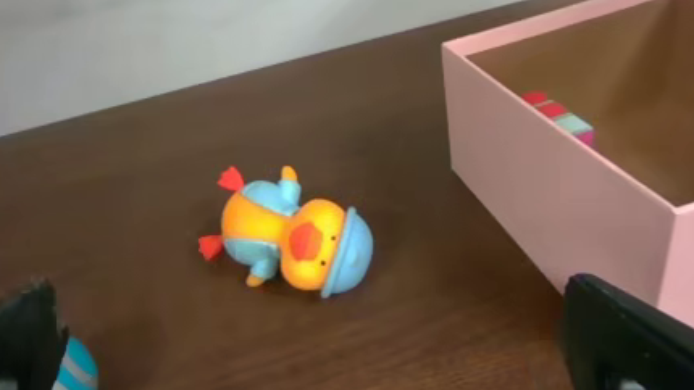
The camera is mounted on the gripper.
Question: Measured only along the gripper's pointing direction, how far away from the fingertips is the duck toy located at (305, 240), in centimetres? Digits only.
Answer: 16.1

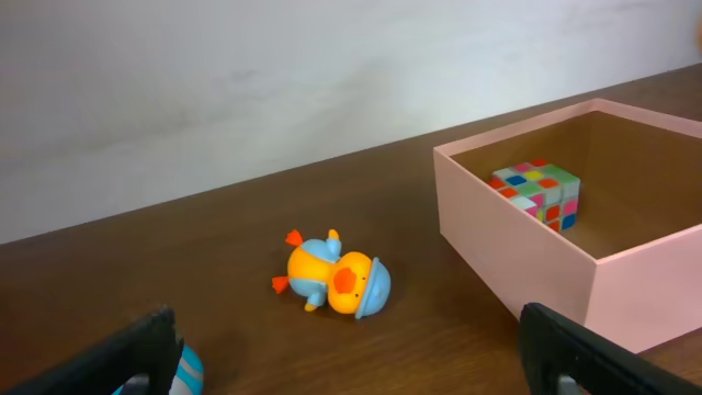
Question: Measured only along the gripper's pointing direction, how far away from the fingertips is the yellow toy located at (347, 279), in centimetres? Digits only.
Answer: 16.2

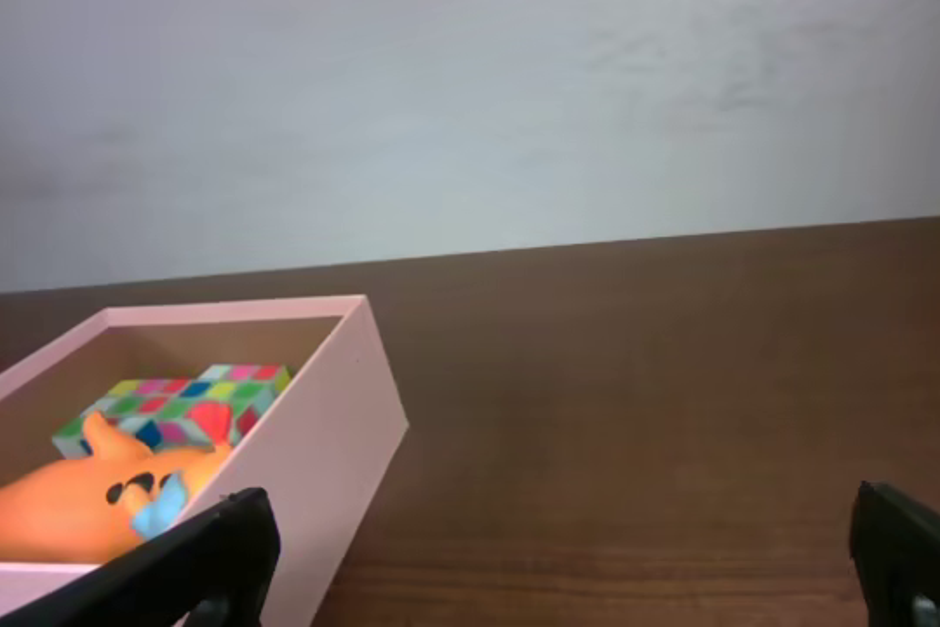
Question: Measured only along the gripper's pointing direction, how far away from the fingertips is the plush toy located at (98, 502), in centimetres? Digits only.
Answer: 13.5

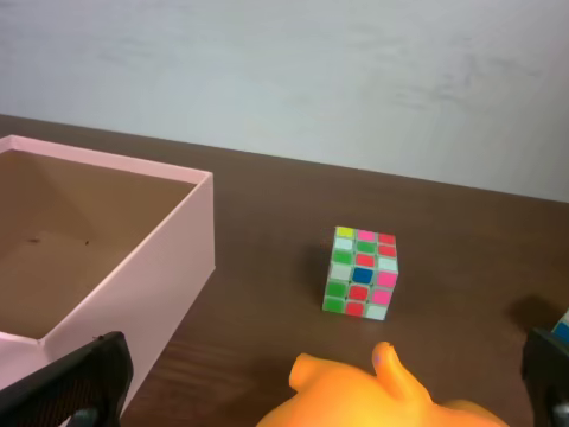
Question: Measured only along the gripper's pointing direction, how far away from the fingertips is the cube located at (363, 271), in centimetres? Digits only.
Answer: 19.4

